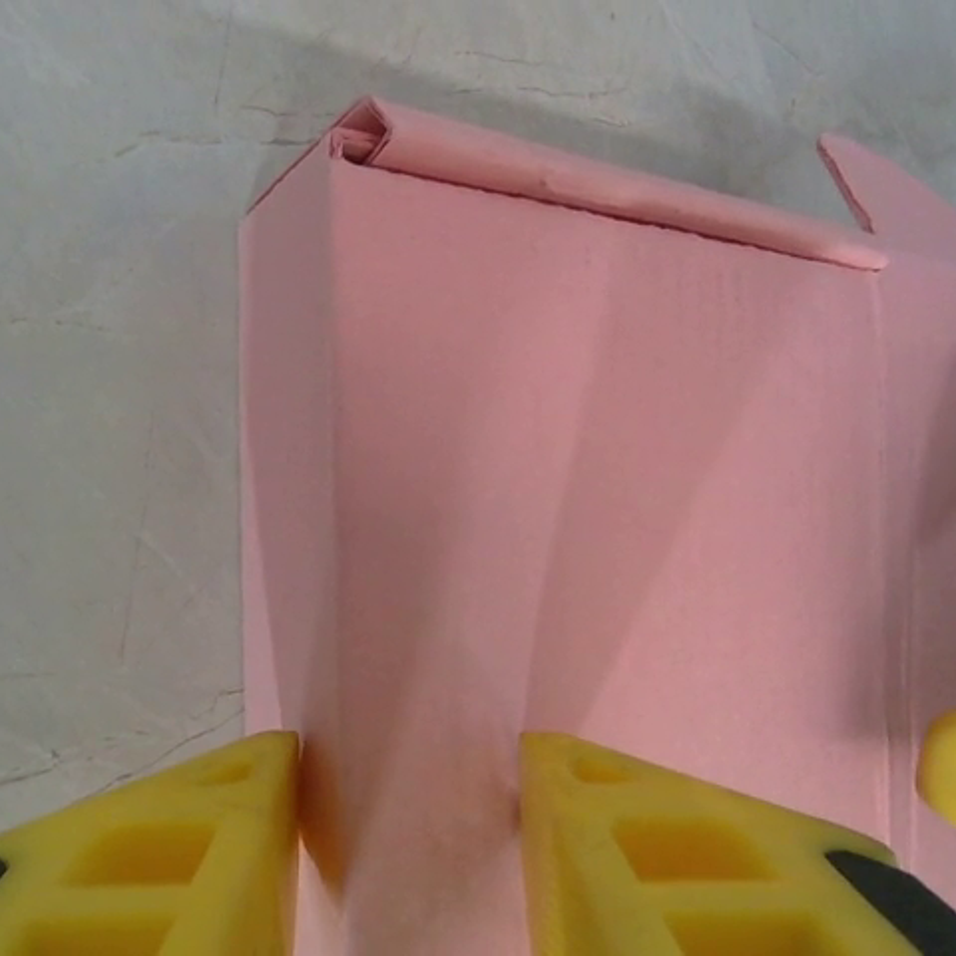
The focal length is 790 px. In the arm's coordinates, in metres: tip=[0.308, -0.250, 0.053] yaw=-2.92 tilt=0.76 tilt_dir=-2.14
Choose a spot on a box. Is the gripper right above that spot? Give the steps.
Box: at (614, 459)
Going straight down, the gripper lands at: (409, 776)
Gap right in the picture: about 0.027 m
Gap up in the picture: about 0.039 m
Picture right, in the arm's axes = (cos(yaw), sin(yaw)) = (cos(-2.92), sin(-2.92)) = (-0.976, -0.220)
Picture up, in the arm's axes = (-sin(yaw), cos(yaw)) = (0.220, -0.976)
Move = gap right * picture right + gap up * picture up = 0.027 * (-0.976, -0.220) + 0.039 * (0.220, -0.976) = (-0.018, -0.044) m
Target = tip + move = (0.308, -0.250) + (-0.018, -0.044) = (0.290, -0.294) m
Length of the move = sqrt((-0.018)^2 + (-0.044)^2) = 0.048 m
Lined up (within 0.02 m)? 0.048 >= 0.02, so no
